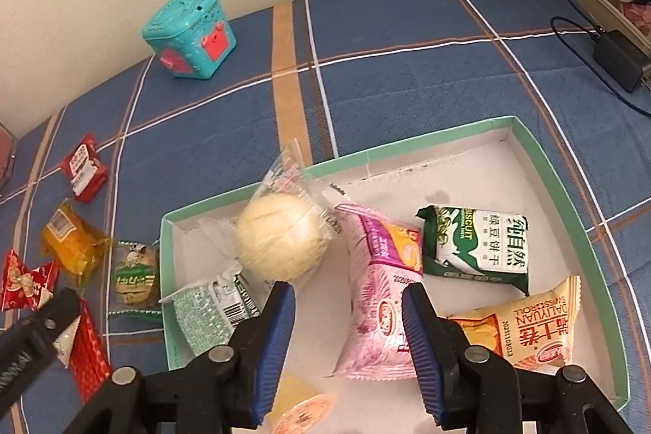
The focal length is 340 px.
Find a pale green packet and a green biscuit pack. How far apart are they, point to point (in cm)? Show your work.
Pale green packet: pixel (208, 309), depth ≈ 19.5 cm
Green biscuit pack: pixel (476, 249), depth ≈ 19.5 cm
Offset across the image ≈ 17.2 cm
Depth offset = 19.5 − 19.5 = 0.0 cm
Straight-line distance = √(offset across the image² + depth offset²) = √(17.2² + 0.0²) = 17.2 cm
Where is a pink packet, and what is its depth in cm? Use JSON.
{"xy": [383, 293], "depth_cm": 16.8}
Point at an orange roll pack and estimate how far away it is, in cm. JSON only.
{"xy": [530, 328], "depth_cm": 15.9}
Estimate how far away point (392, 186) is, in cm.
25.3
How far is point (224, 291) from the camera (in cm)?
19.6
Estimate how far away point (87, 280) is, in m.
0.247
